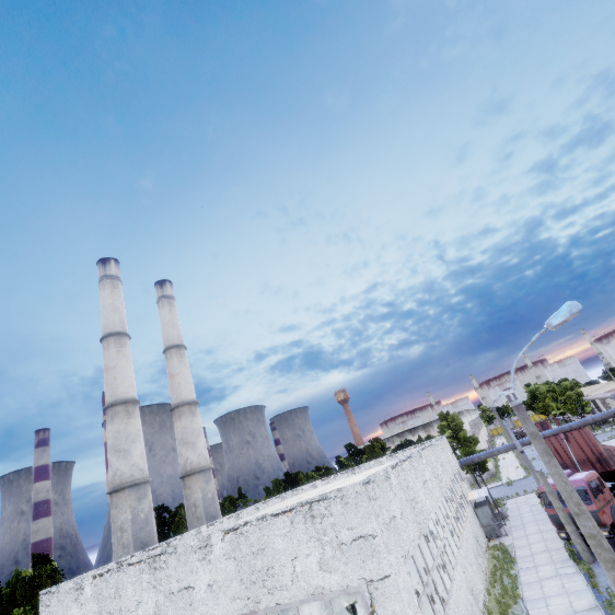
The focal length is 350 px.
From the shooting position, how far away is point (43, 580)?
2199cm

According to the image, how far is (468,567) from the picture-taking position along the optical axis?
19.2 metres

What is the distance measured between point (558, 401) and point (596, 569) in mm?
67588

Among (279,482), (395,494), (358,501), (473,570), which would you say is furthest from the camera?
(279,482)

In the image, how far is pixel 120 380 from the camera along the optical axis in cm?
2855

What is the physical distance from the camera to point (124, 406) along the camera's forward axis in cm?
2761

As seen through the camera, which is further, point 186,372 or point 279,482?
point 279,482

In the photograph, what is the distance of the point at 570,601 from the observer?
16.7 m

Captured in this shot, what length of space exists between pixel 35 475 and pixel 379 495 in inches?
3831

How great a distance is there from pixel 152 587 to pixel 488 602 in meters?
17.2

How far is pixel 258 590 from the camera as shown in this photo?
1284 cm

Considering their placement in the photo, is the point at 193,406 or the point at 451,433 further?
the point at 451,433

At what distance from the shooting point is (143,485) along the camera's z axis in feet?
84.2

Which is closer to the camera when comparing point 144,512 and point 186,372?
point 144,512

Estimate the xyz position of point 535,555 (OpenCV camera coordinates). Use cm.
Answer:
(1435, 1571, 2269)

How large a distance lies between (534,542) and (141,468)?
28365 millimetres

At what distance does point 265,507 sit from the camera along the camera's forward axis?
35064mm

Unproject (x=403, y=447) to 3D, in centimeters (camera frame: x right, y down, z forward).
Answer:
(1092, 1616, 4074)

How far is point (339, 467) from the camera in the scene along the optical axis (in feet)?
136

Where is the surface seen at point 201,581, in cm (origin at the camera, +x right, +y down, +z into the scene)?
(-419, 1086, 1389)

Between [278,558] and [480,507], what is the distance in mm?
23032

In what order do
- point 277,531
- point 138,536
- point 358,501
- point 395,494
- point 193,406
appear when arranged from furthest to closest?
1. point 193,406
2. point 138,536
3. point 395,494
4. point 277,531
5. point 358,501

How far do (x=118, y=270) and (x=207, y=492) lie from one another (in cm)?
2240
